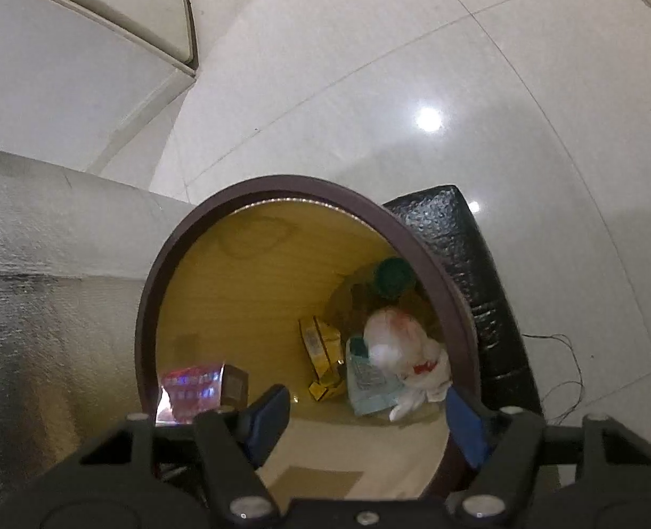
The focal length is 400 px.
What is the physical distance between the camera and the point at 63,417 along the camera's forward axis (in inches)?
10.79

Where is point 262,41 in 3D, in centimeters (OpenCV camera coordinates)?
(-17.9, -58.6, 91.9)

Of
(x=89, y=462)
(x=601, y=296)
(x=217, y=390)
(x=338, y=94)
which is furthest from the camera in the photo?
(x=338, y=94)

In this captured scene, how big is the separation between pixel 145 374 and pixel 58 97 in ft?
3.181

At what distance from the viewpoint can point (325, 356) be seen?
0.442m

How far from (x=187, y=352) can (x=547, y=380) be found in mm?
582

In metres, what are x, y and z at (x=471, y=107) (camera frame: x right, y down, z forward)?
(0.268, -0.304, 0.679)

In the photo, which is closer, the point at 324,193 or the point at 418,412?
the point at 324,193

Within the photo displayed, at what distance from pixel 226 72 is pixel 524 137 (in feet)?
2.507

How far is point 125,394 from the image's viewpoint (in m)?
0.342

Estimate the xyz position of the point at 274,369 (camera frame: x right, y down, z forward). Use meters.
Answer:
(-0.055, 0.109, 0.405)

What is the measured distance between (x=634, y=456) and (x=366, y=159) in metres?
0.750

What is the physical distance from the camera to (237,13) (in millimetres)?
979

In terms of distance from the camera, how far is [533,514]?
0.045 meters

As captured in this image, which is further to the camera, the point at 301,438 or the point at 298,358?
the point at 298,358

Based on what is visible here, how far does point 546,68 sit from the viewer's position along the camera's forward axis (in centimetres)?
61.6

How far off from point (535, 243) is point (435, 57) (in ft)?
1.405

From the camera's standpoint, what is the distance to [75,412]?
0.287m

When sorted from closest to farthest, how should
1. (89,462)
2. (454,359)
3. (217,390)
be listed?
(89,462)
(454,359)
(217,390)

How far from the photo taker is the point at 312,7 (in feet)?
2.833

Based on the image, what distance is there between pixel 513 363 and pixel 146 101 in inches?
44.29

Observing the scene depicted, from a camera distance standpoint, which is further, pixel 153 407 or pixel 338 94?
pixel 338 94

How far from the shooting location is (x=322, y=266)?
403 mm
